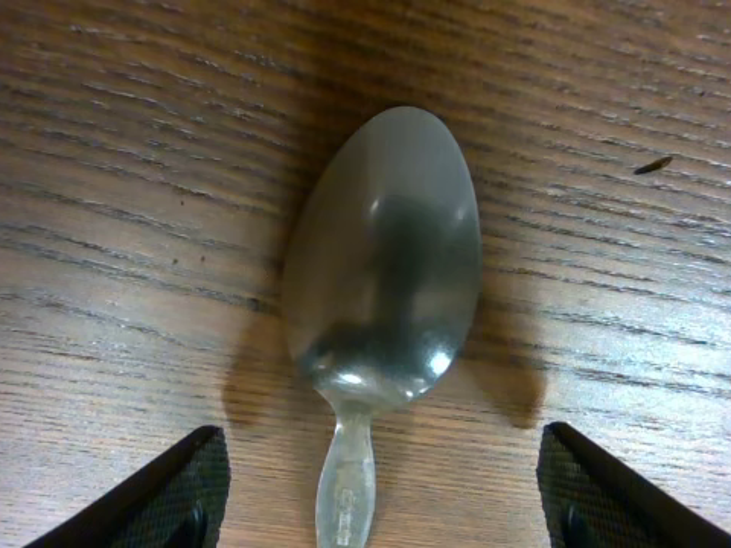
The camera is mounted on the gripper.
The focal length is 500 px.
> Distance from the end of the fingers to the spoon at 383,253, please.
4.5 cm
